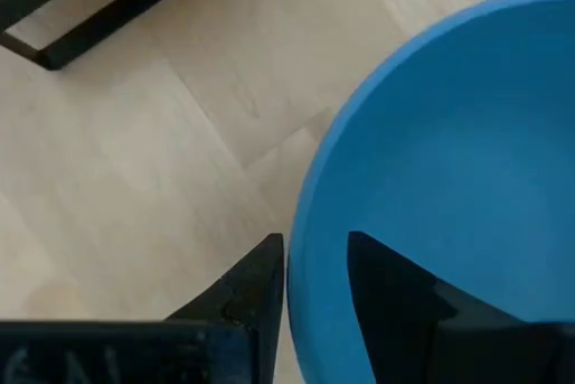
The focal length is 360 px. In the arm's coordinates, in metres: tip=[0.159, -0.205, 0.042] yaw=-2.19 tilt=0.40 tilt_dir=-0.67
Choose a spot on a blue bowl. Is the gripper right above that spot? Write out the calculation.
Blue bowl: pixel (474, 161)
Spot straight below the gripper: (311, 243)
Gap right in the image ≈ 0.069 m
Gap up in the image ≈ 0.029 m
Image right, in the arm's axes = (cos(yaw), sin(yaw)) = (cos(-2.19), sin(-2.19)) = (-0.580, -0.814)
Image up, in the arm's axes = (-sin(yaw), cos(yaw)) = (0.814, -0.580)
Move = gap right · image right + gap up · image up = 0.069 · (-0.580, -0.814) + 0.029 · (0.814, -0.580) = (-0.016, -0.073) m
Target = tip + move = (0.159, -0.205) + (-0.016, -0.073) = (0.143, -0.278) m
Length of the move = √((-0.016)² + (-0.073)²) = 0.075 m
Lined up (within 0.02 m)? 0.075 ≥ 0.02, so no
